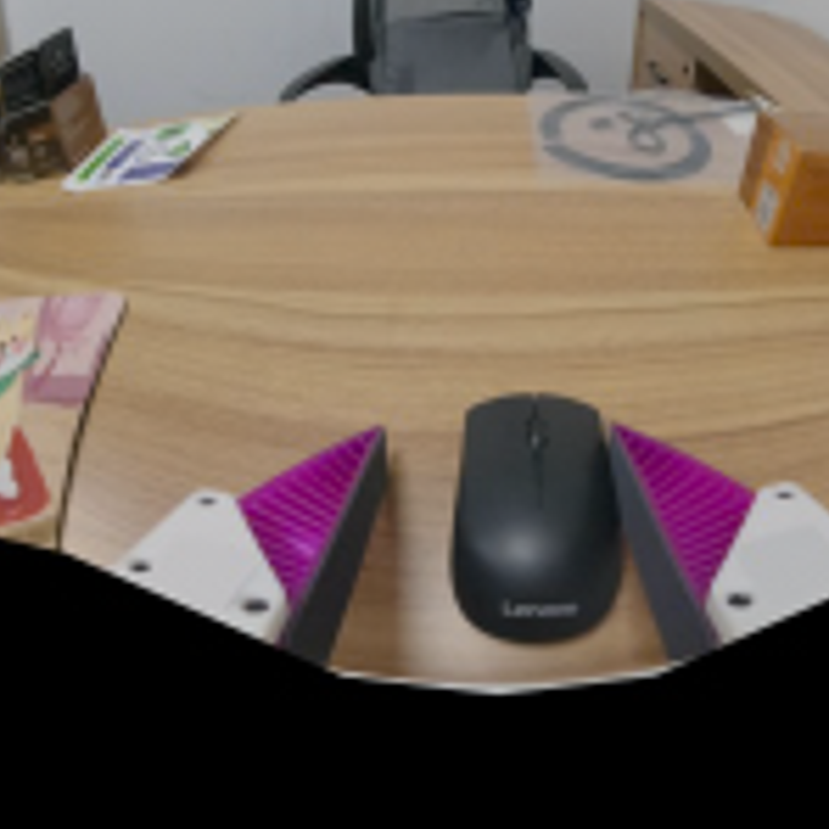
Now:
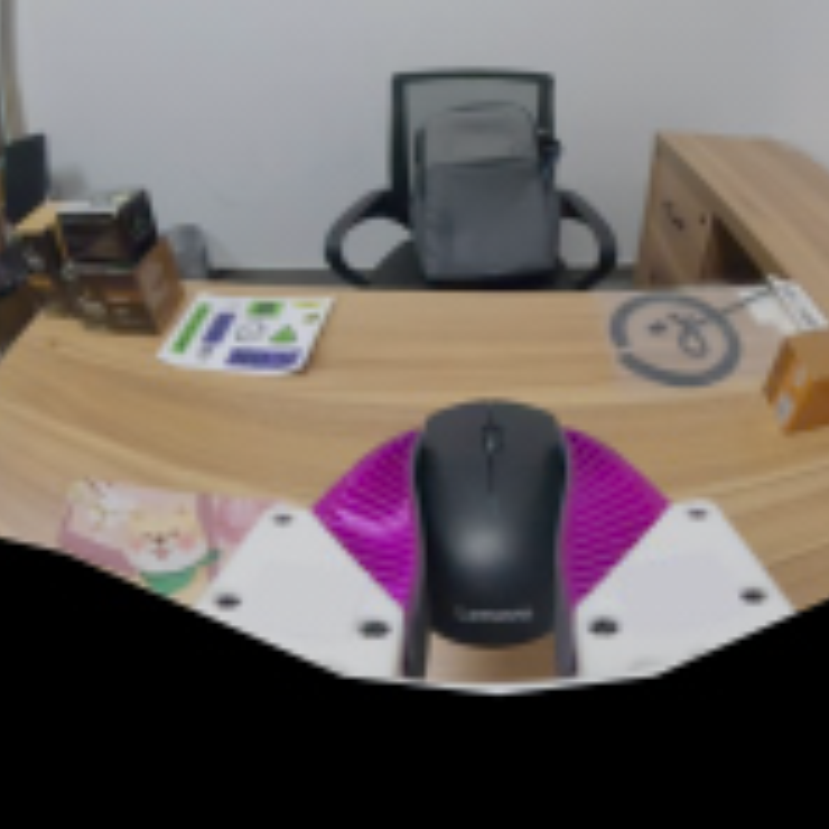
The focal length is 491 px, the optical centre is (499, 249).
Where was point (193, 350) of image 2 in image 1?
[96, 175]
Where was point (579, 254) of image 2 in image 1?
hidden
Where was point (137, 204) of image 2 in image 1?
[58, 38]
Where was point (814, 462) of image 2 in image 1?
[817, 287]
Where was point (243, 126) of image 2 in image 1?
[218, 18]
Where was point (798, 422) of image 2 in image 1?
[788, 230]
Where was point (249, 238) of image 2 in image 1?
hidden
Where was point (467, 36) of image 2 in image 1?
out of view
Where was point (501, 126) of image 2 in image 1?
out of view
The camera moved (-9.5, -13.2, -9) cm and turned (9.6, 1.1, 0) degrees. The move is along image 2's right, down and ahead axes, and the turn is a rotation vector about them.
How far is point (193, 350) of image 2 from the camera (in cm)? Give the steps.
Same point in image 1: (96, 175)
Lens distortion: too large to triangulate
Estimated depth ≈ 48.1 cm
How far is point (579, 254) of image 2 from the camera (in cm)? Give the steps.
Same point in image 1: hidden, so can't triangulate
Estimated depth ≈ 187.5 cm
